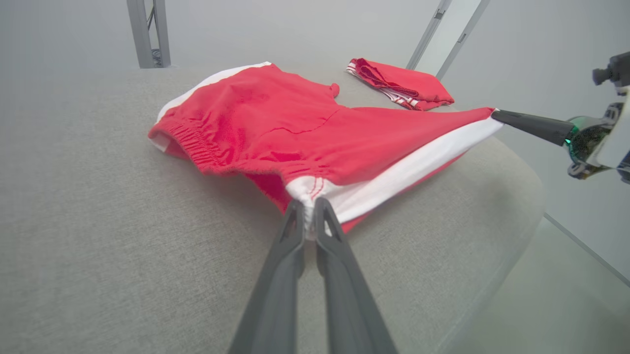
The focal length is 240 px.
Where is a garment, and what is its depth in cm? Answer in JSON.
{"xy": [255, 113], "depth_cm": 24.3}
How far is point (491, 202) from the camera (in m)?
0.34
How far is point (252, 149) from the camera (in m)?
0.20
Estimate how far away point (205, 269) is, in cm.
16.9
